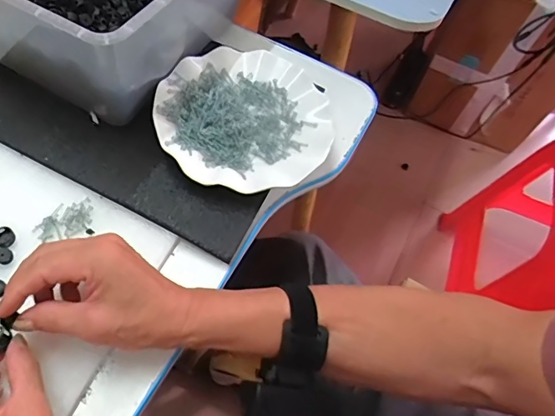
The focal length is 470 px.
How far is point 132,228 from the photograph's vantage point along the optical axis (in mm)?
429

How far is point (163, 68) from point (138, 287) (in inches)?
10.02

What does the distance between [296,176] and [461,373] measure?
20.6cm

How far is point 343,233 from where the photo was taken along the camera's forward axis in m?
1.479

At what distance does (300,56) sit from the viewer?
59.8cm

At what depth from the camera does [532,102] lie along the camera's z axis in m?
1.273

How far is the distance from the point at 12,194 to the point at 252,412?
0.946ft

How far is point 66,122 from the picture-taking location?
46.0 centimetres

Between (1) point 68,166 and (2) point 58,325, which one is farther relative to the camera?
(1) point 68,166

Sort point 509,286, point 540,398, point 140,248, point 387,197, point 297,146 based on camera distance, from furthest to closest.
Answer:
point 387,197, point 509,286, point 297,146, point 140,248, point 540,398

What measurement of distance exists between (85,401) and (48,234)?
0.144 meters

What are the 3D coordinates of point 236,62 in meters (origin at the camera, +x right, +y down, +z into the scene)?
(-0.048, -0.167, 0.522)

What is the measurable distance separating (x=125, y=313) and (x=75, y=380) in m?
0.085

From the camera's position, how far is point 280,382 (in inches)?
15.24

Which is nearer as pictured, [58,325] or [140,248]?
[58,325]

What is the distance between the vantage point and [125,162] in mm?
447

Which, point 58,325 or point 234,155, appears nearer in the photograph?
point 58,325

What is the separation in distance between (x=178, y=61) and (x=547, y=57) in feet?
3.193

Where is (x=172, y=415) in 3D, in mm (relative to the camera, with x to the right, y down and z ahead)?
(-214, 407, 959)

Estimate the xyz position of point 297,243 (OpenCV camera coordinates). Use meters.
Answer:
(0.024, 0.045, 0.652)

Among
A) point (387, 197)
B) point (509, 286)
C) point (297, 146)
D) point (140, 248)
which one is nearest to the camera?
point (140, 248)

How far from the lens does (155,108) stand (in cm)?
46.0

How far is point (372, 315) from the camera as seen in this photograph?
382 mm
